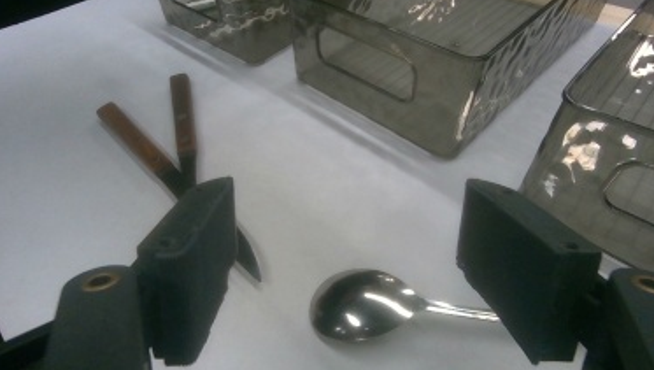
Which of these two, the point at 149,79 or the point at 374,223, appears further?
the point at 149,79

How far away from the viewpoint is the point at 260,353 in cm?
17.9

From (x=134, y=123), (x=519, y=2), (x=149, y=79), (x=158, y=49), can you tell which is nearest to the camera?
(x=134, y=123)

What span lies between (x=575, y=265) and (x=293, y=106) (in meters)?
0.252

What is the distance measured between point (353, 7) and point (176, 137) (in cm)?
18.7

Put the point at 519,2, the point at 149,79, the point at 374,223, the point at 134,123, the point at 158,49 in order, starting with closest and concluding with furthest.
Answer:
the point at 374,223, the point at 134,123, the point at 149,79, the point at 158,49, the point at 519,2

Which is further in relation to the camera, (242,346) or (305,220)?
(305,220)

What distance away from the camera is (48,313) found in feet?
0.634

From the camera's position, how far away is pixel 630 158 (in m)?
0.168

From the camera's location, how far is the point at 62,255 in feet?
0.707

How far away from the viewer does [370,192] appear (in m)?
0.240

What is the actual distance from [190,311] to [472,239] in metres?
0.068

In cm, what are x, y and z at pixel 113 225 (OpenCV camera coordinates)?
(-13.1, 2.5, 22.9)

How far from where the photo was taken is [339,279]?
0.193 meters

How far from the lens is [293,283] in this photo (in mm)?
202

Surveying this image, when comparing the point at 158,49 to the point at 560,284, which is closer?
the point at 560,284

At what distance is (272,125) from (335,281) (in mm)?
138

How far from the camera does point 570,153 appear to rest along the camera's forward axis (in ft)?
0.608

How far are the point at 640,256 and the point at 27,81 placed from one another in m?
0.468

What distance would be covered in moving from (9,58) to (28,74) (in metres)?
0.046

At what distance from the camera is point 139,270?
0.216 ft

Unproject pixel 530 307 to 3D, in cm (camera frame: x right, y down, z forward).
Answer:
(4.0, 2.4, 7.7)

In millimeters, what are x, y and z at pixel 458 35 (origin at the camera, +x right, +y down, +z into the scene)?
(122, -139, 355)
